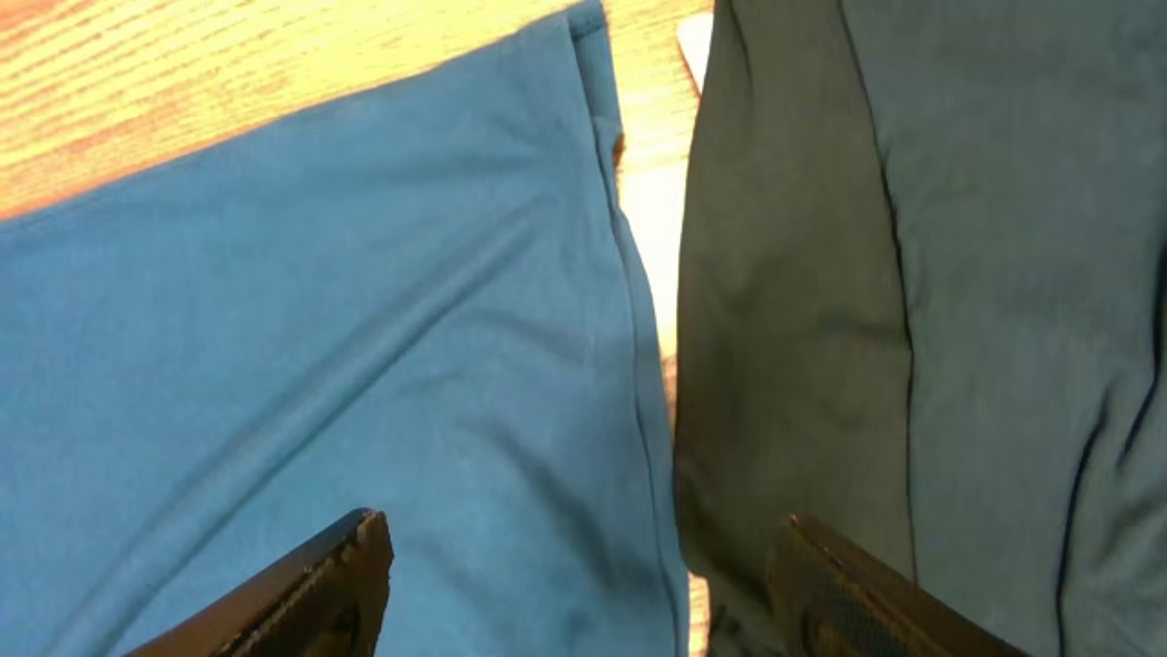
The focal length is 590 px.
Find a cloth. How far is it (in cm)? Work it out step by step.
Pixel: (792, 338)
Opposite edges: (679, 328), (903, 326)
Apparent size = sqrt((903 - 679)^2 + (328 - 326)^2) = 224 px
Real size: about 9.2 cm
Distance = focal length * real size / apparent size = 590 * 9.2 / 224 = 24.2 cm
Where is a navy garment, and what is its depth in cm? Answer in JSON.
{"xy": [325, 320], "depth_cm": 28.8}
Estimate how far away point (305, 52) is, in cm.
29.2
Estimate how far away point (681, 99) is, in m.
0.268
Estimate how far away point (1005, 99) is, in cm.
23.5
